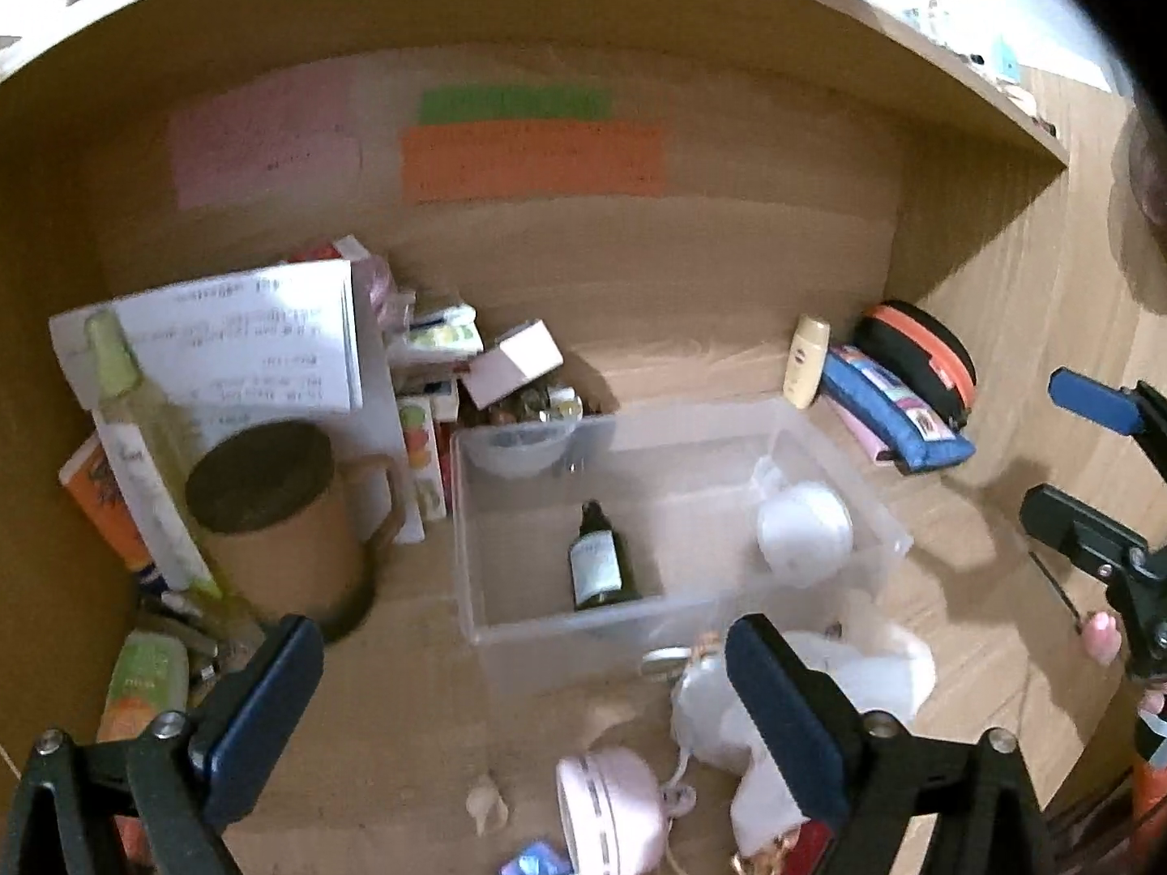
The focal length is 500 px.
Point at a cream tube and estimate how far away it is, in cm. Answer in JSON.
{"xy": [807, 350], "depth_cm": 44.0}
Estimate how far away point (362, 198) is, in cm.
31.4
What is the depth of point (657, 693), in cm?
25.6
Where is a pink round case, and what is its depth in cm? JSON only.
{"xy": [611, 813], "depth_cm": 15.5}
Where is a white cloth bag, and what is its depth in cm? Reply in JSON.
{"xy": [718, 714], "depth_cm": 18.7}
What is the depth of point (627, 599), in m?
0.259
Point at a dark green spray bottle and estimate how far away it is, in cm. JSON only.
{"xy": [599, 559], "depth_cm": 27.9}
